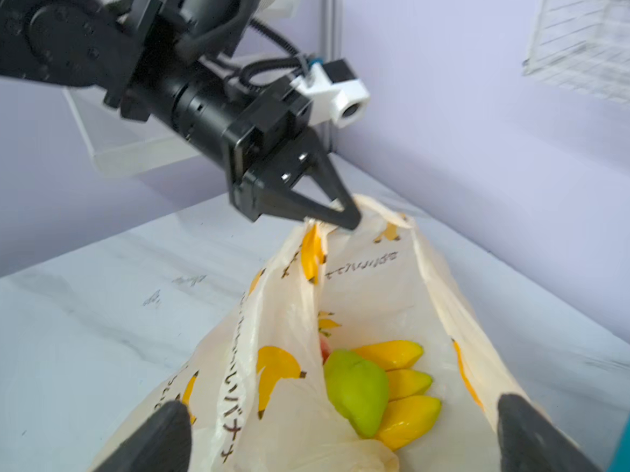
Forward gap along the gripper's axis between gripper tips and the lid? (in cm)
I can't tell, because I don't see any lid.
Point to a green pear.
(356, 392)
